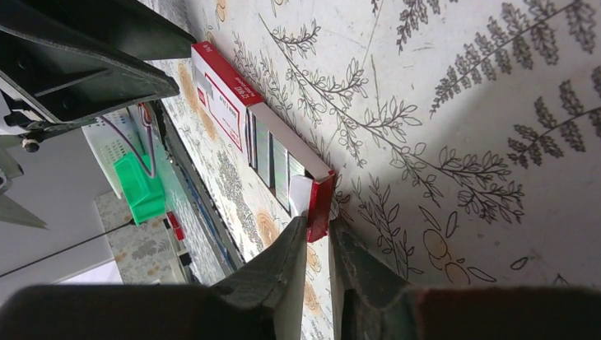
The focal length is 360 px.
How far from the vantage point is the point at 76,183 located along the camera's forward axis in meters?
2.33

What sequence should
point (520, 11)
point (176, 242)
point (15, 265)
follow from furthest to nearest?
point (15, 265) → point (176, 242) → point (520, 11)

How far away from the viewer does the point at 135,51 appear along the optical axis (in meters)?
0.23

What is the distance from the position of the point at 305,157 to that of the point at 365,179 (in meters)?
0.03

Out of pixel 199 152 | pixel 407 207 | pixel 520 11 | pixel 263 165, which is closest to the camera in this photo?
pixel 520 11

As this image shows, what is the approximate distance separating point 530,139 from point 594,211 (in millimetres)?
17

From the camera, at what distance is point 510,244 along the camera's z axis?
0.08 m

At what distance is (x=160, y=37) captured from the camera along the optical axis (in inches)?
8.76

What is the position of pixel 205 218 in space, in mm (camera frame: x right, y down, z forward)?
(-114, 59, 433)

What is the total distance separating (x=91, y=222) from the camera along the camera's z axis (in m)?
2.26

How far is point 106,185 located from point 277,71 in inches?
100.40

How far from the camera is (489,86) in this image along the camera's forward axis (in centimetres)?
7.1

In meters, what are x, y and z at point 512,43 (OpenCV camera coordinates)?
(0.040, -0.024, 0.065)

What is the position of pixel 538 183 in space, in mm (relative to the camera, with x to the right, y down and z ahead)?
(48, 3, 69)

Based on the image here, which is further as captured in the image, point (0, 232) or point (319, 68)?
point (0, 232)

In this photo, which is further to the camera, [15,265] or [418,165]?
[15,265]

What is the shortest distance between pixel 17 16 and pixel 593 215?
0.24m

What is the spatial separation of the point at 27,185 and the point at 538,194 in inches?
109.99

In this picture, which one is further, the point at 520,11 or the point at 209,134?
the point at 209,134

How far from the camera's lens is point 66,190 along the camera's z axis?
2300mm

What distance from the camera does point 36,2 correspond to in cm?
21.2

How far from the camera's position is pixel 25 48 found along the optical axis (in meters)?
0.21

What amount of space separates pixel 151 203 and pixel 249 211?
2.245ft
